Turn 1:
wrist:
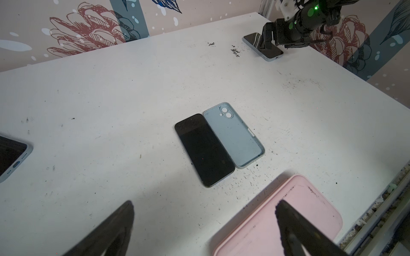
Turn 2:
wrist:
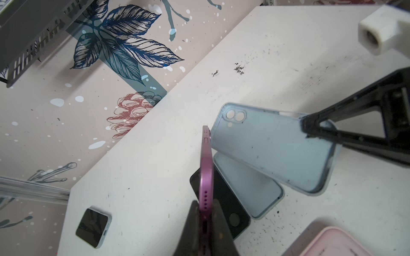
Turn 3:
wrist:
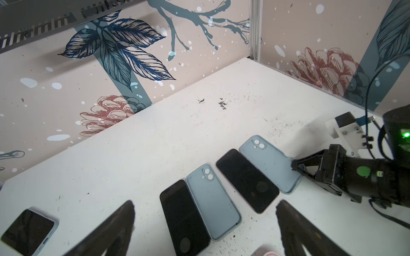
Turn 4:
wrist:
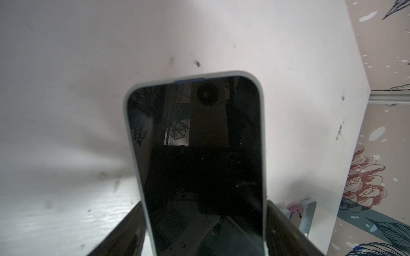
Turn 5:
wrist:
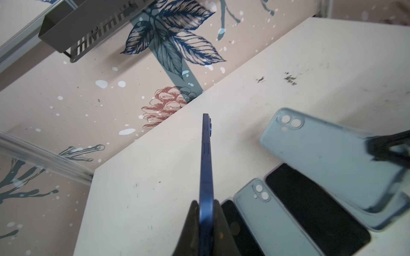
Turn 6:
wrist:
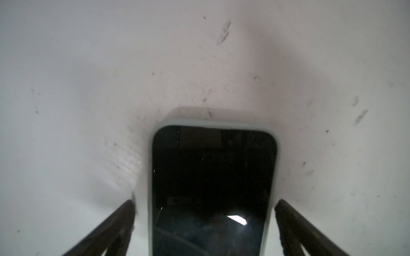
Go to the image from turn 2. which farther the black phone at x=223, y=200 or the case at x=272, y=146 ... the black phone
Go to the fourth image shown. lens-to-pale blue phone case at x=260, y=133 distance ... 7.3 centimetres
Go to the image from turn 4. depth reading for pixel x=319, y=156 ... 35.1 centimetres
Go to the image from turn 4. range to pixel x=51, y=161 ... 8.3 centimetres
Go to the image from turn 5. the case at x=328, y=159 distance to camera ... 18.3 centimetres
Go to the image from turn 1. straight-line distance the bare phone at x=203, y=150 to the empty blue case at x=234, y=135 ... 8.1 centimetres
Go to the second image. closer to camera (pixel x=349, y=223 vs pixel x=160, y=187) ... pixel x=349, y=223
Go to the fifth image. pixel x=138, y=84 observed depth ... 53.9 centimetres
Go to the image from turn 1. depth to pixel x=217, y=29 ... 58.7 centimetres
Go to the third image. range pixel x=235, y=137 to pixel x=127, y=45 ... 48.2 centimetres
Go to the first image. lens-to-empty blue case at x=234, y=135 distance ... 32.7 centimetres
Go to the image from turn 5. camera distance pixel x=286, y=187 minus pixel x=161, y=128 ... -32.1 centimetres
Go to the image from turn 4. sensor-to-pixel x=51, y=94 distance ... 7.9 centimetres
